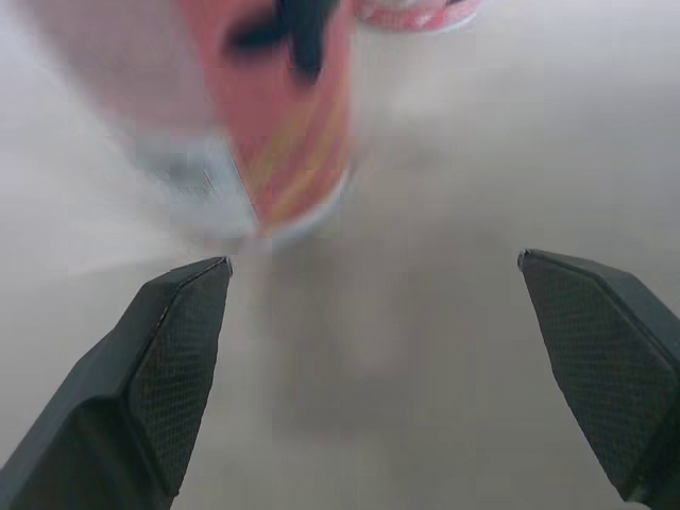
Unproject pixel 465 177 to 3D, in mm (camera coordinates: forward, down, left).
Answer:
(137, -25, -41)

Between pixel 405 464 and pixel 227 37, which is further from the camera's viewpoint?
pixel 405 464

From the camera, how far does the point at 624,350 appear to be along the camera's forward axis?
6.6cm

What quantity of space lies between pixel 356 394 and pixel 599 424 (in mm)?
52

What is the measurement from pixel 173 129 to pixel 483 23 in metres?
0.150

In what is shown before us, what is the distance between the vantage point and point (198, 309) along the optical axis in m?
0.080

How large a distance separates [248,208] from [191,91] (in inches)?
1.54

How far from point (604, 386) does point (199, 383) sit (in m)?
0.072

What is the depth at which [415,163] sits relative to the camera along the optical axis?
14.1cm

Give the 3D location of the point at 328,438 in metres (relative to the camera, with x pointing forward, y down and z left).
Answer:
(0.095, 0.042, 0.003)

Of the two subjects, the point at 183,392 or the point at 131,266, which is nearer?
the point at 183,392

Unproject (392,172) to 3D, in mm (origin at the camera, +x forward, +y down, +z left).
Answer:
(139, -27, -17)

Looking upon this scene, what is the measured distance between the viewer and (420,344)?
0.110 m

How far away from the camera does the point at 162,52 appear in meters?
0.066

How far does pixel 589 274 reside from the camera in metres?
0.076

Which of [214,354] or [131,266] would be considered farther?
[131,266]

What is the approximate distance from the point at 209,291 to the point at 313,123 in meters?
0.043

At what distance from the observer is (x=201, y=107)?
0.250 ft

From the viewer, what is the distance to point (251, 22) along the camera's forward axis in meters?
0.065

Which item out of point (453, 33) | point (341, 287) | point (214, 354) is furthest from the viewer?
point (453, 33)

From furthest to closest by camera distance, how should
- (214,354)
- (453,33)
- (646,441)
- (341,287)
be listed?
(453,33)
(341,287)
(214,354)
(646,441)

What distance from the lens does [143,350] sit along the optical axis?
0.062 metres

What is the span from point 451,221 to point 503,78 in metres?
0.070
